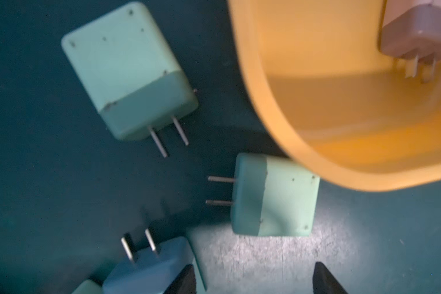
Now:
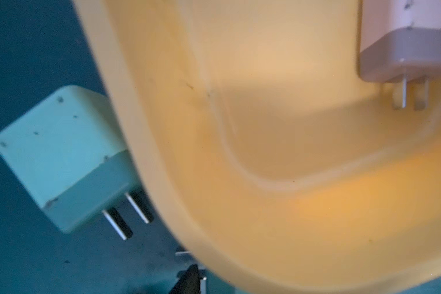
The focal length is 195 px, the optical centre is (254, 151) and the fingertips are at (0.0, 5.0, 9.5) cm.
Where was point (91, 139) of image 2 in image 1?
[153, 53]
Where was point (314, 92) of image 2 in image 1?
[340, 57]
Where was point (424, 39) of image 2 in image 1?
[440, 17]
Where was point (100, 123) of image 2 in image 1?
[161, 42]
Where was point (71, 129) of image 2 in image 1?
[136, 41]
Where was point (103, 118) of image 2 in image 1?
[163, 39]
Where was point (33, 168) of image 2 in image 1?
[97, 71]
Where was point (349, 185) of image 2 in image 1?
[362, 139]
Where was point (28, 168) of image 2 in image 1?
[93, 70]
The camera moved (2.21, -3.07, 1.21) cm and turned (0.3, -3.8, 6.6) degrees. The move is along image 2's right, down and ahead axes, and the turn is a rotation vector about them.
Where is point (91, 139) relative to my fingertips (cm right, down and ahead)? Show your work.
Match in image 1: (153, 53)
Lens distortion: small, but non-square pixels can throw off triangulation
Depth ≈ 7.8 cm
Right of the camera = (x - centre x) × depth / focal length = (91 - 254) × 7.8 / 195 = -6.5 cm
Down from the camera = (y - centre y) × depth / focal length = (139 - 151) × 7.8 / 195 = -0.5 cm
From the fingertips = (right, down, depth) - fingertips = (-6.5, -0.5, 7.8) - (0.0, 5.0, 9.5) = (-6.5, -5.5, -1.7) cm
Between the fingers? no
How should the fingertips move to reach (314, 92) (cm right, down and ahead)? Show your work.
Match in image 1: (340, 57)
Lens distortion: small
Corrected for the turn = (340, 57) rotated by (-0.3, 3.8, -6.6) degrees = (344, 45)
Parallax in y = 45 - 92 = -47 px
Pixels from centre = 45 - 151 = -106 px
Depth = (focal length × move down - pixels from centre × move ahead) / parallax = (195 × (-3.07) - (-106) × 1.21) / (-47) = (-598.65 - (-128.26)) / (-47) = -470.39 / (-47) = 10.0 cm
Right of the camera ≈ 3.1 cm
Down from the camera ≈ -2.8 cm
From the fingertips = (right, down, depth) - fingertips = (3.1, -2.8, 10.0) - (0.0, 5.0, 9.5) = (3.1, -7.8, 0.5) cm
Between the fingers? no
